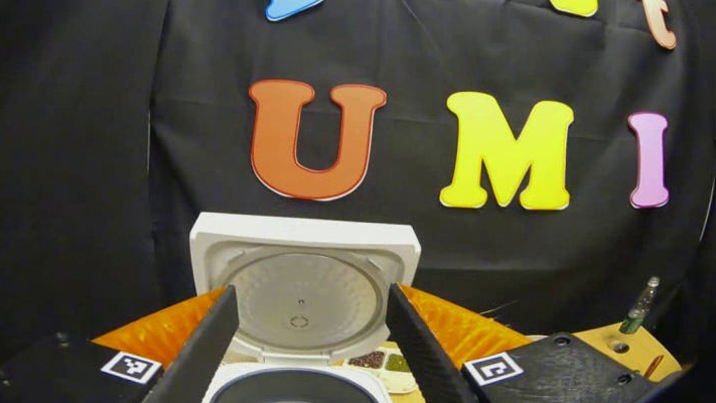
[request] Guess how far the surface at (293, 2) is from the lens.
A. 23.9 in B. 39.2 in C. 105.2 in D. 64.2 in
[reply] A
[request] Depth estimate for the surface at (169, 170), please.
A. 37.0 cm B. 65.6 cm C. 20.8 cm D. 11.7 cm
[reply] B
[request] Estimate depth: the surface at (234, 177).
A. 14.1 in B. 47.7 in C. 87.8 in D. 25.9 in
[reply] D
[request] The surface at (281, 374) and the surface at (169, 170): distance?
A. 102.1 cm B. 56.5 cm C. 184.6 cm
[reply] B
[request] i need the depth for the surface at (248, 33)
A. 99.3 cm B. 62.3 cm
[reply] B
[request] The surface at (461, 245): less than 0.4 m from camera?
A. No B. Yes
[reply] A
